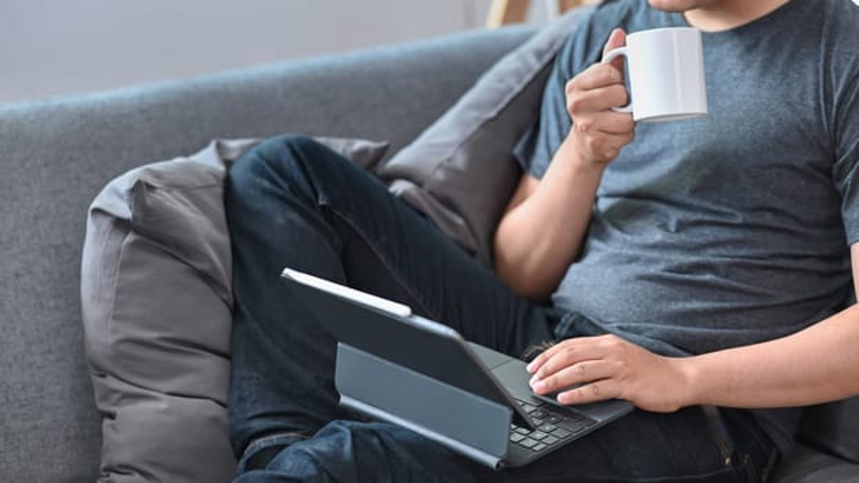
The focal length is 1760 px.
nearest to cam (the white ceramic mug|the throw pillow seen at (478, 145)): The white ceramic mug
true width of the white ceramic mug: 8 centimetres
